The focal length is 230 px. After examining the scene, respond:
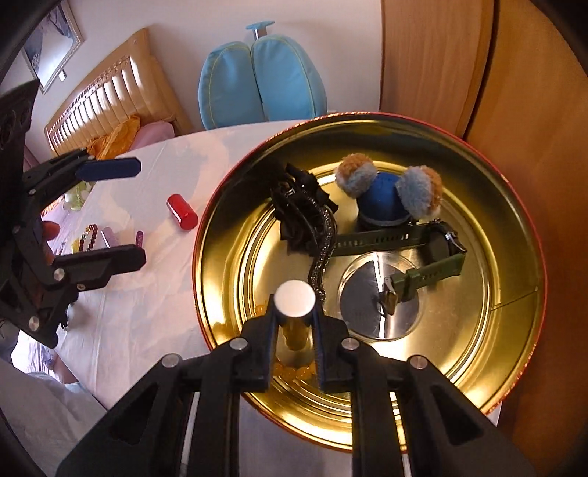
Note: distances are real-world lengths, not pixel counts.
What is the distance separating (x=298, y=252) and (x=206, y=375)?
0.539 ft

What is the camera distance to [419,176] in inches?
5.34

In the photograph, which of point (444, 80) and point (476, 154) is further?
point (444, 80)

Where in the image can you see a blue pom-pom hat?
[384,198]

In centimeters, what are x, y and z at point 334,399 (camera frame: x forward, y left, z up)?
(14.9, -3.1, -12.6)

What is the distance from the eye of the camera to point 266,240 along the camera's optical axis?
0.225 meters

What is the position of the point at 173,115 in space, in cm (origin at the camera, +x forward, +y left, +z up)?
(94.9, 67.5, 70.7)

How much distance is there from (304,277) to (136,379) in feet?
0.760

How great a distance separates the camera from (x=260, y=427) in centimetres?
14.7

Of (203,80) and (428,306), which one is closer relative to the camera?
(428,306)

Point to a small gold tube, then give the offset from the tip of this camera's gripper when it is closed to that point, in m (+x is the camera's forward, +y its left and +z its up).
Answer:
(295, 299), offset (-0.037, 0.001, 0.013)

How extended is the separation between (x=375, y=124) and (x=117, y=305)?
37.9 centimetres

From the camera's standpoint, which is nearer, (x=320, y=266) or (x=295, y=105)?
(x=320, y=266)

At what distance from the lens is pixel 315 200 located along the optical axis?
0.601ft

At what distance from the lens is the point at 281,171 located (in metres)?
0.215

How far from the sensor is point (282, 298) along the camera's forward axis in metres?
0.092

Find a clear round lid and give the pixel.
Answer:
(378,303)

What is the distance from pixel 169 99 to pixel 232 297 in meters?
1.259

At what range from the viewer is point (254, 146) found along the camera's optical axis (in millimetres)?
313

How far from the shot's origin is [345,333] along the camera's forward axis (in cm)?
8.8

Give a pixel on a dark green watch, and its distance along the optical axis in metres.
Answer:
(434,249), 0.174 metres
